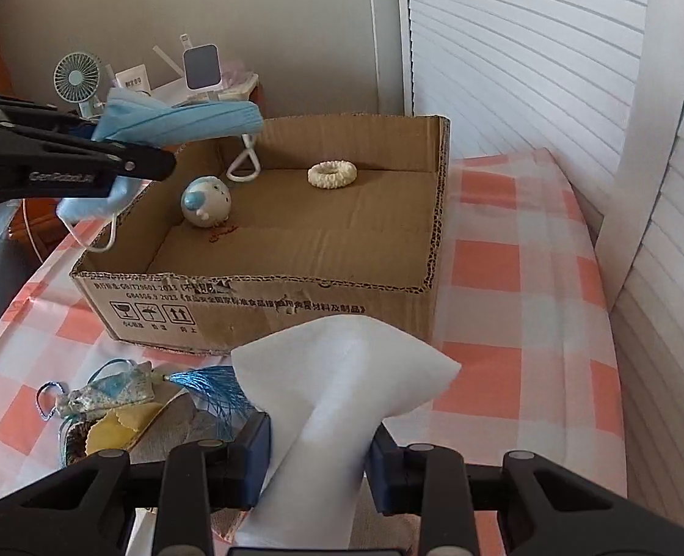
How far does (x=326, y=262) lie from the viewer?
359 millimetres

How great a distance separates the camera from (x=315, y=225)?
15.78 inches

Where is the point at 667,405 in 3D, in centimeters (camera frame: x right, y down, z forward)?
(27.6, 9.8, 29.9)

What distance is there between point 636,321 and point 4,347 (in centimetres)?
59.2

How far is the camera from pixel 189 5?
0.827 metres

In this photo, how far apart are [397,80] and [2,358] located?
986 millimetres

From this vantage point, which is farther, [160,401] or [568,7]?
[568,7]

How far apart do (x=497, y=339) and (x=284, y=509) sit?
0.234 m

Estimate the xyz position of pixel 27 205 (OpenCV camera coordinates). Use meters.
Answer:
(-0.571, -0.147, 0.682)

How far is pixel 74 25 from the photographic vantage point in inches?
30.51

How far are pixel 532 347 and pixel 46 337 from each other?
0.416m

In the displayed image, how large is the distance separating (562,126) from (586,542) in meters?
0.510

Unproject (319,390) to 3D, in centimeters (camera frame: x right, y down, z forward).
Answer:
(-0.7, 3.5, 13.7)

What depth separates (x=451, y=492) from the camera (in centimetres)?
7.4

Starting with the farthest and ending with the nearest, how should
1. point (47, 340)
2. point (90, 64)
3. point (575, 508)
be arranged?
1. point (90, 64)
2. point (47, 340)
3. point (575, 508)

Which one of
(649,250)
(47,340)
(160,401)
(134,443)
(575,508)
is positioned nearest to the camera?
(575,508)

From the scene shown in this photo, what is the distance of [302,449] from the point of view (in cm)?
12.3

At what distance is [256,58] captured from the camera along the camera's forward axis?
94.7 cm

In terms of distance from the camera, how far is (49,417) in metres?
0.293

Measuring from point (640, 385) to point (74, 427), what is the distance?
0.463 meters

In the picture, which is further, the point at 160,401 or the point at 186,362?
the point at 186,362

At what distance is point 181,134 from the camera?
0.782 feet

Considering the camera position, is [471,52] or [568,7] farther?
[471,52]
